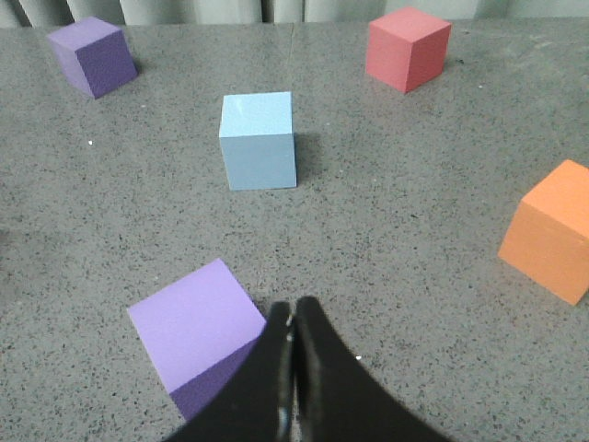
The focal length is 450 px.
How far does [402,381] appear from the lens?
28.5 centimetres

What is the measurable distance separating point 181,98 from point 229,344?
0.346 metres

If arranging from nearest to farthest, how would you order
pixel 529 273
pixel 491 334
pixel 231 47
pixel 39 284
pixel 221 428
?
pixel 221 428, pixel 491 334, pixel 529 273, pixel 39 284, pixel 231 47

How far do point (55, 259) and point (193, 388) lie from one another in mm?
195

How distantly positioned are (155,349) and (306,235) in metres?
0.161

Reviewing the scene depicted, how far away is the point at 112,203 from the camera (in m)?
0.405

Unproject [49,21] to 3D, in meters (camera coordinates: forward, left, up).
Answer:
(0.669, 0.354, 0.276)

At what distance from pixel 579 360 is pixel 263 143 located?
0.266 m

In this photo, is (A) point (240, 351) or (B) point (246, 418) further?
(A) point (240, 351)

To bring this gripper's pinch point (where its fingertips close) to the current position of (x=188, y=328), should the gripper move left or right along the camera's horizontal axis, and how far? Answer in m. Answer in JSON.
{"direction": "left", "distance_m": 0.060}

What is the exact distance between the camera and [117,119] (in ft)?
1.612

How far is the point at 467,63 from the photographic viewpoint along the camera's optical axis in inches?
20.88

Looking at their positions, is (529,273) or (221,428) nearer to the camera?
(221,428)

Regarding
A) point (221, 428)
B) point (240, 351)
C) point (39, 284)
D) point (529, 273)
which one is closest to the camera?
point (221, 428)

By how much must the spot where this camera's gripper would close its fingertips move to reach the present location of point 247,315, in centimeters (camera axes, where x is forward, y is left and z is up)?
(13.7, 2.8, -2.7)

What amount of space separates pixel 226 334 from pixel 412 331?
132mm

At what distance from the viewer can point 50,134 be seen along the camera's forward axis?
0.478m

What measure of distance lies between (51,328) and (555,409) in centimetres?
33.1

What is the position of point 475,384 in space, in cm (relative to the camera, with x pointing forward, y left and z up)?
(28.1, -11.3, -10.7)

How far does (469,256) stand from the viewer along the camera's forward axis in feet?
1.135

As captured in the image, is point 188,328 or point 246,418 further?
point 188,328

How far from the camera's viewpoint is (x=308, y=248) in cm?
36.0

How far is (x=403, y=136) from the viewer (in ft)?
1.465

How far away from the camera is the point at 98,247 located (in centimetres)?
37.2

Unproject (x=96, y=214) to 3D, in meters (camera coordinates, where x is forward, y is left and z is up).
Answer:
(0.397, 0.170, -0.003)

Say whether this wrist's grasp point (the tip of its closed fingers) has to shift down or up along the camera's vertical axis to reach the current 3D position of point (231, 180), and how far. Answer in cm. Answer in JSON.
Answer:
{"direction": "up", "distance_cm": 5.9}

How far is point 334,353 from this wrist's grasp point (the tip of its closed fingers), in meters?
0.032
